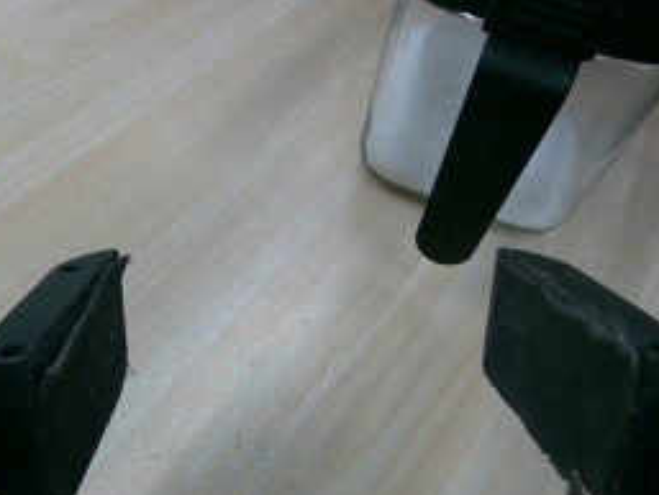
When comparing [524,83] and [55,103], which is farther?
[55,103]

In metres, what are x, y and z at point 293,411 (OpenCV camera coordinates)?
(-0.010, 0.043, 0.146)

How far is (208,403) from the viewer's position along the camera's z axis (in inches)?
5.64

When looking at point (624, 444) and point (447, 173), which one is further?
point (447, 173)

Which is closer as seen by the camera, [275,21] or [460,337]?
[460,337]

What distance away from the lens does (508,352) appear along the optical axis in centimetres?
9.8

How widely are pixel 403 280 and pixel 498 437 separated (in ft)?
0.17

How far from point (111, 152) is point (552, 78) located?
0.14 meters

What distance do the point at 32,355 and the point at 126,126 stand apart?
150mm

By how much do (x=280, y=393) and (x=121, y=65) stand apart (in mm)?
149

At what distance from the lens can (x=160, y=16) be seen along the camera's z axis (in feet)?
0.78

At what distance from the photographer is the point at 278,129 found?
0.21m

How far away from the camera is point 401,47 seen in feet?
0.51

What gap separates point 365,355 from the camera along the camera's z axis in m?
0.16

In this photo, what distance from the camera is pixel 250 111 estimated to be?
0.688 feet

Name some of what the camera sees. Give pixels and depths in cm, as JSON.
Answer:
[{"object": "jar", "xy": [542, 129], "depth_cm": 12.0}]

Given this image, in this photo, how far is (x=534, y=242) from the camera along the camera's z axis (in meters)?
0.19

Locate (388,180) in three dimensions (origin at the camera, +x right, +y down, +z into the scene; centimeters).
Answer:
(2.0, -2.3, 19.7)
